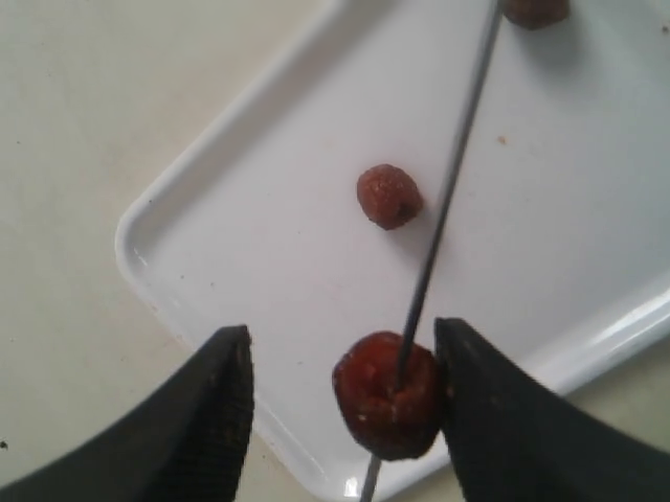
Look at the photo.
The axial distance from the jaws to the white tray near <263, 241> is 5.2 inches.
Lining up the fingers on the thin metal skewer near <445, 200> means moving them 1.9 inches to the right and 0.2 inches up.
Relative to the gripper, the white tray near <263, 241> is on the left.
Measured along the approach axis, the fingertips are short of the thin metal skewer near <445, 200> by 4.5 inches.
